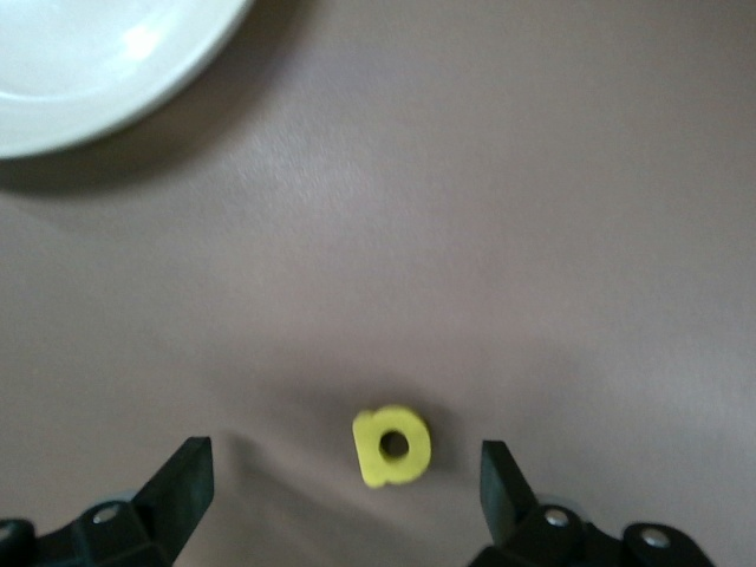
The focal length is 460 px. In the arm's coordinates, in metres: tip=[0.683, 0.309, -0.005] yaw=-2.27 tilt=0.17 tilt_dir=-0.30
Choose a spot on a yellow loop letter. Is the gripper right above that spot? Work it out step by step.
Yellow loop letter: pixel (391, 447)
Going straight down, the gripper lands at: (350, 451)
Error right in the picture ≈ 0.014 m
Error up in the picture ≈ 0.003 m
Picture right, in the arm's axes = (cos(yaw), sin(yaw)) = (cos(-2.27), sin(-2.27)) = (-0.644, -0.765)
Picture up, in the arm's axes = (-sin(yaw), cos(yaw)) = (0.765, -0.644)
Move = error right * picture right + error up * picture up = 0.014 * (-0.644, -0.765) + 0.003 * (0.765, -0.644) = (-0.007, -0.013) m
New position = tip + move = (0.683, 0.309) + (-0.007, -0.013) = (0.676, 0.296) m
Distance to move = sqrt((-0.007)^2 + (-0.013)^2) = 0.015 m
Lined up (within 0.02 m)? 0.015 < 0.02, so yes
